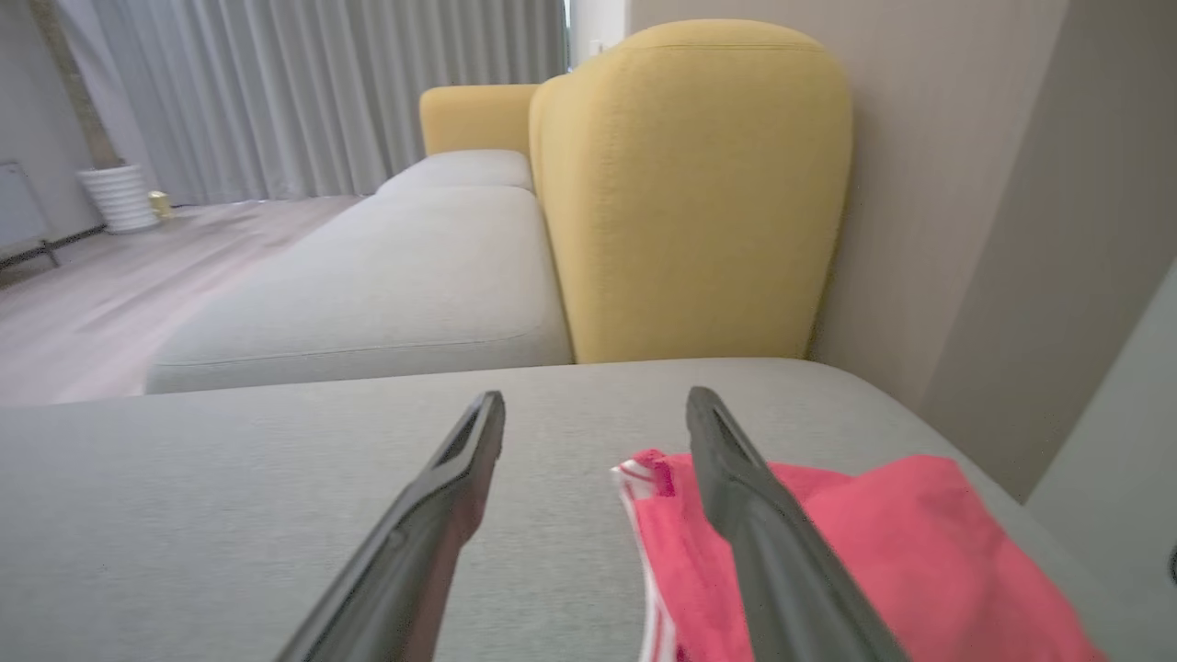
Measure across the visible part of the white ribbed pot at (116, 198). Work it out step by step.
True span ≈ 28.2 cm
Edges: (96, 206), (145, 189)
Span in pixels = √((145 - 96)² + (206 - 189)²) = 52 px
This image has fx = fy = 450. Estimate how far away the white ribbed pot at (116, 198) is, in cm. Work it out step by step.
Distance from the camera = focal length · true span / span in pixels = 450 · 28.2 / 52 = 244.0 cm
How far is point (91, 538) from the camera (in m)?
0.260
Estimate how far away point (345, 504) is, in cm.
28.3
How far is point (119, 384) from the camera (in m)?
1.149
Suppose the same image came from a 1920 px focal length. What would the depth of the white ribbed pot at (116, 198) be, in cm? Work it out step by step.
Distance from the camera = focal length · true span / span in pixels = 1920 · 28.2 / 52 = 1041.2 cm
